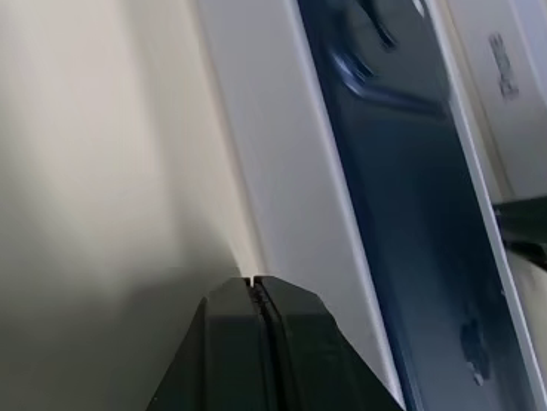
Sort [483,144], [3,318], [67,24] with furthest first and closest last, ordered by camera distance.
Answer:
[483,144] → [67,24] → [3,318]

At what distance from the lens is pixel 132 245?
8.9 cm

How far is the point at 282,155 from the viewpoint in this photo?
10.9 cm

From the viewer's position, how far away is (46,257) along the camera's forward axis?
7.5cm

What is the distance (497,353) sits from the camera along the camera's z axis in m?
0.149

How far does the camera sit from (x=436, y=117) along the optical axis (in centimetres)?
16.0

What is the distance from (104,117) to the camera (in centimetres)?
9.1

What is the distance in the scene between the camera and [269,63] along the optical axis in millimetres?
109

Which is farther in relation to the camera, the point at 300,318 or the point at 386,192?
the point at 386,192

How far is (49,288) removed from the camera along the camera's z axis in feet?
0.244

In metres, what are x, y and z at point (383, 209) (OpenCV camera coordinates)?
(0.021, 0.001, 0.115)

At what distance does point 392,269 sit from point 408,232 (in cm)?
1.4

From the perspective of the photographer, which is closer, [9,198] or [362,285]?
[9,198]

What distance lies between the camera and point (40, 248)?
0.075 metres

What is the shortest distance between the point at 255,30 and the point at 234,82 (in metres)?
0.010

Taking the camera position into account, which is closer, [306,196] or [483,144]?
[306,196]

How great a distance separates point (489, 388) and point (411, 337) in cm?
4.0

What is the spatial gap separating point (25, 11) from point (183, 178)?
1.45 inches

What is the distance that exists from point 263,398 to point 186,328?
34 millimetres

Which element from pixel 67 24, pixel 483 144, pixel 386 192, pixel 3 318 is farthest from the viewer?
pixel 483 144

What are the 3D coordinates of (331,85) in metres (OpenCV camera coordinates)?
(0.010, -0.022, 0.112)

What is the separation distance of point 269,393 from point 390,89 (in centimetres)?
8.8

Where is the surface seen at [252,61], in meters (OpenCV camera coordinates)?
(-0.004, -0.027, 0.111)
